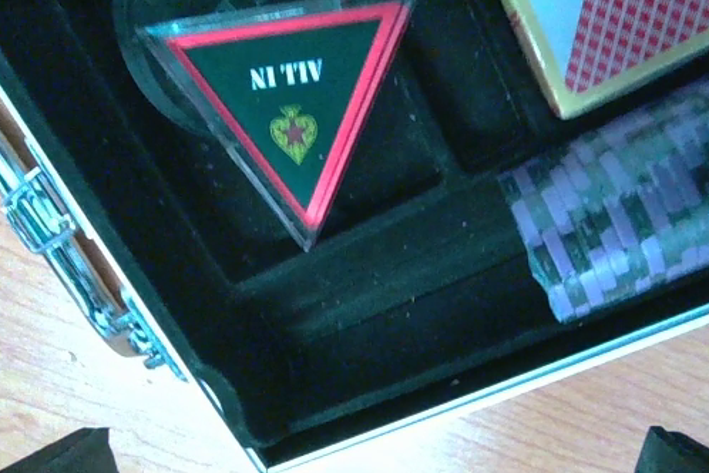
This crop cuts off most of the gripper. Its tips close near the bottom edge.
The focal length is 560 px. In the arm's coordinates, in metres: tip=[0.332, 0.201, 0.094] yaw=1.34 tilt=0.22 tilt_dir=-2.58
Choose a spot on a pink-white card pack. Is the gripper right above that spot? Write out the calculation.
Pink-white card pack: at (657, 6)
Where the gripper would land: (418, 305)
Error right in the picture ≈ 0.051 m
Error up in the picture ≈ 0.078 m
Picture right, in the arm's axes = (cos(yaw), sin(yaw)) = (cos(1.34), sin(1.34)) = (0.229, 0.973)
Picture up, in the arm's axes = (-sin(yaw), cos(yaw)) = (-0.973, 0.229)
Move = error right × picture right + error up × picture up = 0.051 × (0.229, 0.973) + 0.078 × (-0.973, 0.229) = (-0.064, 0.067) m
Goal = tip + move = (0.332, 0.201) + (-0.064, 0.067) = (0.268, 0.268) m
Distance to move = √((-0.064)² + 0.067²) = 0.093 m
Lined up (within 0.02 m)? 0.093 ≥ 0.02, so no
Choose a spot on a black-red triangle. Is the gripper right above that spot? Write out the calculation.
Black-red triangle: at (293, 77)
Where the gripper would land: (418, 305)
Error right in the picture ≈ -0.031 m
Error up in the picture ≈ 0.063 m
Picture right, in the arm's axes = (cos(yaw), sin(yaw)) = (cos(1.34), sin(1.34)) = (0.229, 0.973)
Picture up, in the arm's axes = (-sin(yaw), cos(yaw)) = (-0.973, 0.229)
Move = error right × picture right + error up × picture up = -0.031 × (0.229, 0.973) + 0.063 × (-0.973, 0.229) = (-0.068, -0.016) m
Goal = tip + move = (0.332, 0.201) + (-0.068, -0.016) = (0.264, 0.185) m
Distance to move = √((-0.068)² + (-0.016)²) = 0.070 m
Lined up (within 0.02 m)? 0.070 ≥ 0.02, so no
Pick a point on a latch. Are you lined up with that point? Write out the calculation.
Latch: at (37, 220)
Where the gripper would land: (418, 305)
Error right in the picture ≈ -0.116 m
Error up in the picture ≈ 0.022 m
Picture right, in the arm's axes = (cos(yaw), sin(yaw)) = (cos(1.34), sin(1.34)) = (0.229, 0.973)
Picture up, in the arm's axes = (-sin(yaw), cos(yaw)) = (-0.973, 0.229)
Move = error right × picture right + error up × picture up = -0.116 × (0.229, 0.973) + 0.022 × (-0.973, 0.229) = (-0.048, -0.108) m
Goal = tip + move = (0.332, 0.201) + (-0.048, -0.108) = (0.284, 0.093) m
Distance to move = √((-0.048)² + (-0.108)²) = 0.118 m
Lined up (within 0.02 m)? 0.118 ≥ 0.02, so no
